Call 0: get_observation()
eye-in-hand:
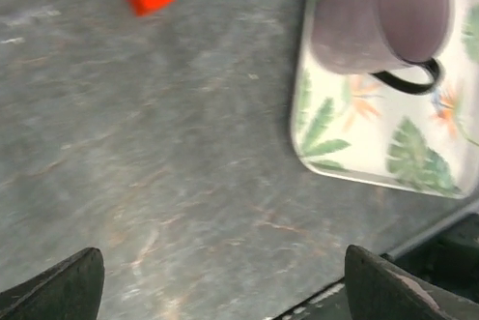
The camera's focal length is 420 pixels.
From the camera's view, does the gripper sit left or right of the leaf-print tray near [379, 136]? left
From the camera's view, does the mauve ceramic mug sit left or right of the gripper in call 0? right
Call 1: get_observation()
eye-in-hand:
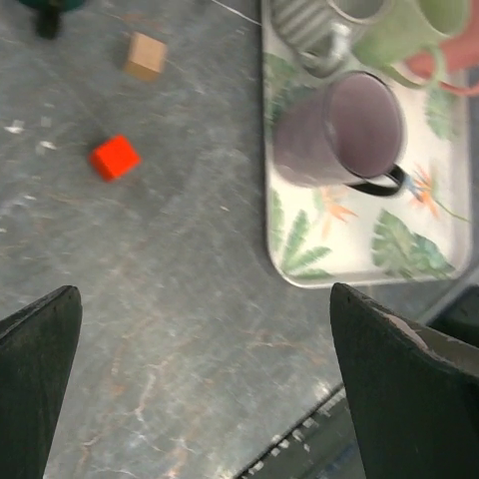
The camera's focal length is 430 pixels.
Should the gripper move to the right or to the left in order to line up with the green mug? right
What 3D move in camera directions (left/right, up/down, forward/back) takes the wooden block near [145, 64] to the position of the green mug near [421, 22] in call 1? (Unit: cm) right 24.3, then up 6.0, then forward 5.2
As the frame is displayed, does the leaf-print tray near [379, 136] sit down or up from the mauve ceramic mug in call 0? down
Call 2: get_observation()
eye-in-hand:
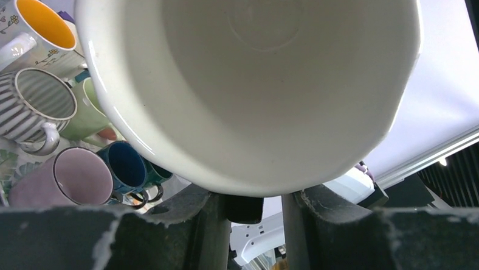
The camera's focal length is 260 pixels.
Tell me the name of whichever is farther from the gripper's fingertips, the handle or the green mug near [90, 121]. green mug
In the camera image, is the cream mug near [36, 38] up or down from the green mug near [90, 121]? up
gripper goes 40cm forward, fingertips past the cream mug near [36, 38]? yes
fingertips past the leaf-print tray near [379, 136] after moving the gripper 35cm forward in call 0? yes
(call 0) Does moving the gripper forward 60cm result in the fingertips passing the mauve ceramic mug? yes
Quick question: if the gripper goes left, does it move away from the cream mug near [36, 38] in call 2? no
